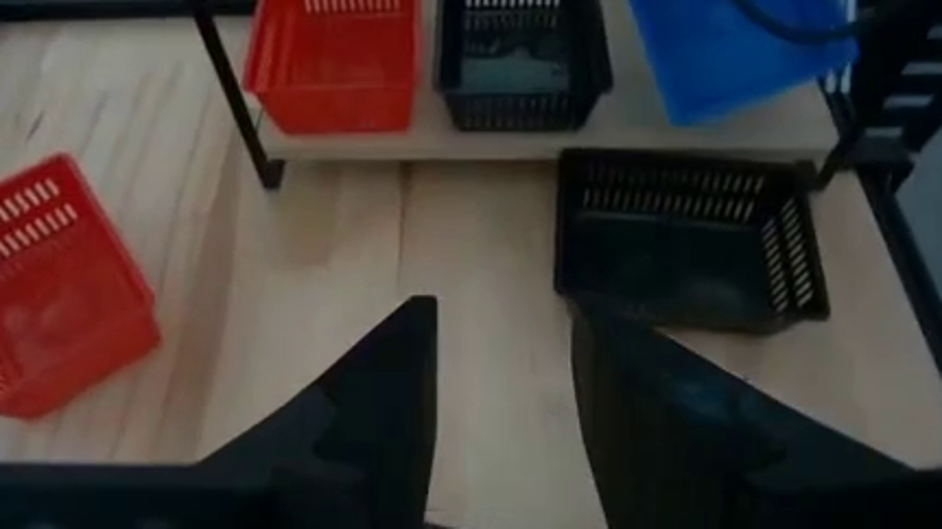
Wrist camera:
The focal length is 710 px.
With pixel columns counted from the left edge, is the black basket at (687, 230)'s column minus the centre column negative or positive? Positive
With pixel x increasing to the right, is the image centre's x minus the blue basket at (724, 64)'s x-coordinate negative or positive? Negative
